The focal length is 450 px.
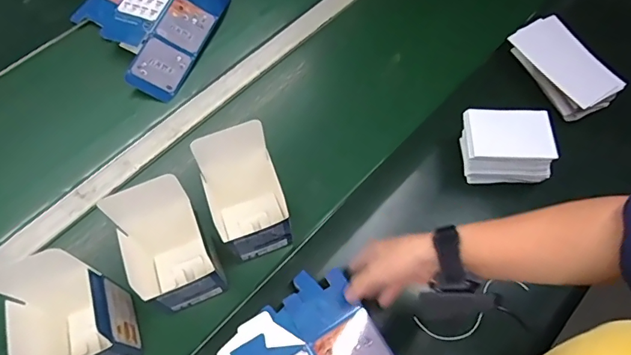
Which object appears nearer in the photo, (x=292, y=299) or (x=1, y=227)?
(x=292, y=299)

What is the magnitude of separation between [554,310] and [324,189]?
328 mm

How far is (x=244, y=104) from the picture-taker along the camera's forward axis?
2.329 feet

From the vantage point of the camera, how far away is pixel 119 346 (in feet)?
1.600

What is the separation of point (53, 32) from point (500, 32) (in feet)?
2.828

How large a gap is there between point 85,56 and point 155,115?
13.5 centimetres

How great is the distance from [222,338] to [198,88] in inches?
15.22

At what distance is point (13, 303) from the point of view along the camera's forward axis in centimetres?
45.7

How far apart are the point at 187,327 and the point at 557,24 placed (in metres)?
0.704

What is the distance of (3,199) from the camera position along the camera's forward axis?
0.666 metres

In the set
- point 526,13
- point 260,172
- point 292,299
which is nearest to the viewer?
point 292,299

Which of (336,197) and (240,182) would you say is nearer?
(240,182)

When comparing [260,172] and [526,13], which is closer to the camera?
[260,172]

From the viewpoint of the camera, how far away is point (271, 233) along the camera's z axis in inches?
21.45

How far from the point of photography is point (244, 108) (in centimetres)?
70.9

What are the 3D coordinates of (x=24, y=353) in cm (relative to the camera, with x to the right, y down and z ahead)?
(-28.9, 17.5, 44.5)

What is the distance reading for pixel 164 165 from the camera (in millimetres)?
669

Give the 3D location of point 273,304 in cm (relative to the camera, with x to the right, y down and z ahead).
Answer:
(-5.5, 16.7, 59.0)

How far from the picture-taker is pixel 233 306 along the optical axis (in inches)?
23.18

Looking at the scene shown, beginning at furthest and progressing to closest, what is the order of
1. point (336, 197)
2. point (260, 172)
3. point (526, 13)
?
point (526, 13) → point (336, 197) → point (260, 172)

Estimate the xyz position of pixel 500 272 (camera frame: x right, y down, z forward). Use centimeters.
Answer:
(17.7, 9.1, 42.9)

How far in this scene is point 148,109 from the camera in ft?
2.268

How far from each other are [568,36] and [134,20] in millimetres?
678
